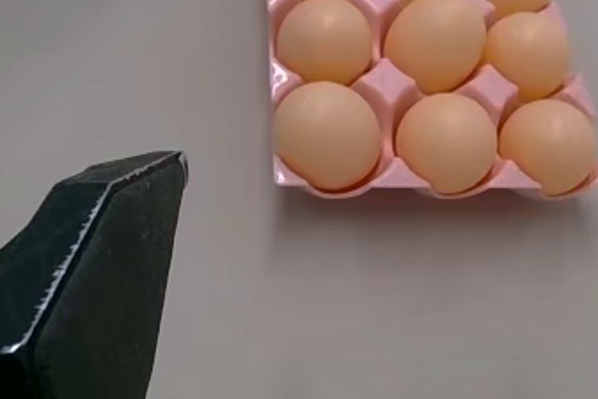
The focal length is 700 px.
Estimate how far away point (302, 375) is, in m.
0.232
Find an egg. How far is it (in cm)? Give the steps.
Location: (327, 130)
Edges: (288, 94), (368, 175)
Apparent span = sqrt((368 - 288)^2 + (175 - 94)^2) = 114 px
Actual span ≈ 4.2 cm
Distance = focal length * actual span / apparent span = 700 * 4.2 / 114 = 25.8 cm
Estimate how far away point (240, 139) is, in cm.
29.3
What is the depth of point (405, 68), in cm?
29.5
